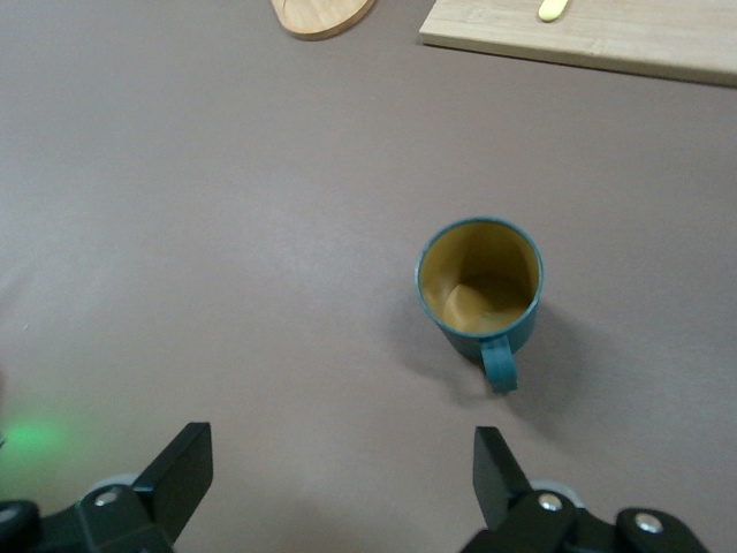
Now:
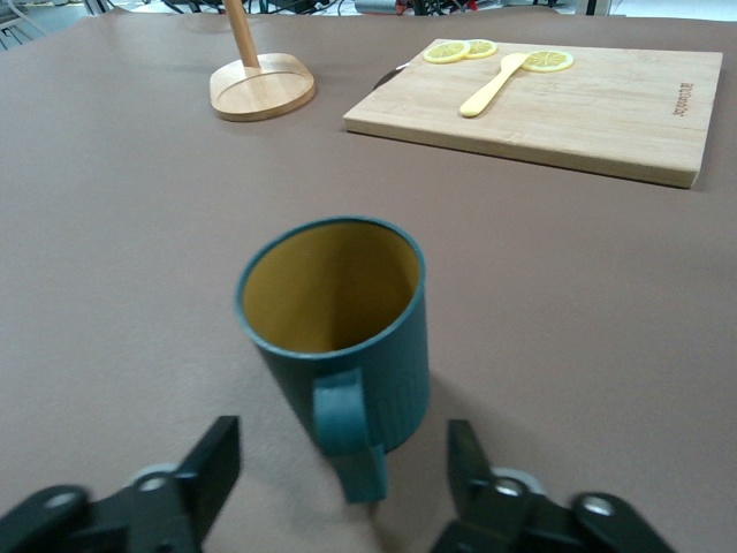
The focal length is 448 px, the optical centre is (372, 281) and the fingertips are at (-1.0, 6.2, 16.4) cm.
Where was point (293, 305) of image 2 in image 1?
[438, 271]
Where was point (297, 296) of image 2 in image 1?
[441, 265]
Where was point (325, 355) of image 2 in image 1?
[488, 334]
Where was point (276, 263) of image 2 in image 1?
[432, 252]
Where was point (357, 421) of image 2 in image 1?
[510, 365]
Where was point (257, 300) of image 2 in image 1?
[420, 278]
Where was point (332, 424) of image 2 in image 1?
[495, 368]
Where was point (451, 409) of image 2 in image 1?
[550, 321]
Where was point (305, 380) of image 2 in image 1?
[471, 342]
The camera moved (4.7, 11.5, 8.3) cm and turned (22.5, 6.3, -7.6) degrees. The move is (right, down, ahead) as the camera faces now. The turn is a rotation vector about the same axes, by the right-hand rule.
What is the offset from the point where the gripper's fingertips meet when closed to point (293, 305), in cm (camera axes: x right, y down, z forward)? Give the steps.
In image 1: (438, 271)
Lens distortion: small
Without the rotation = (438, 271) rotated by (-22.5, -6.3, 7.6) degrees = (379, 460)
Disparity in y = 460 - 305 = 155 px
Pixels from centre = 460 - 281 = 179 px
Depth = (focal length * move down - pixels from centre * move ahead) / disparity = (448 * 11.5 - 179 * 8.3) / 155 = (5152 - 1485.7) / 155 = 3666.3 / 155 = 23.7 cm
Right of the camera = (x - centre x) * depth / focal length = (293 - 372) * 23.7 / 448 = -4.2 cm
Down from the camera = (y - centre y) * depth / focal length = (305 - 281) * 23.7 / 448 = 1.3 cm
Offset = (right, down, depth) - fingertips = (-4.2, 1.3, 23.7) - (-1.0, 6.2, 16.4) = (-3.2, -4.9, 7.3) cm
Between the fingers? no
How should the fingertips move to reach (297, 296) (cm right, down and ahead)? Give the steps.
In image 1: (441, 265)
Lens distortion: small
Without the rotation = (441, 265) rotated by (-22.5, -6.3, 7.6) degrees = (383, 454)
Disparity in y = 454 - 296 = 158 px
Pixels from centre = 454 - 281 = 173 px
Depth = (focal length * move down - pixels from centre * move ahead) / disparity = (448 * 11.5 - 173 * 8.3) / 158 = (5152 - 1435.9) / 158 = 3716.1 / 158 = 23.5 cm
Right of the camera = (x - centre x) * depth / focal length = (297 - 372) * 23.5 / 448 = -3.9 cm
Down from the camera = (y - centre y) * depth / focal length = (296 - 281) * 23.5 / 448 = 0.8 cm
Offset = (right, down, depth) - fingertips = (-3.9, 0.8, 23.5) - (-1.0, 6.2, 16.4) = (-2.9, -5.4, 7.1) cm
Between the fingers? no
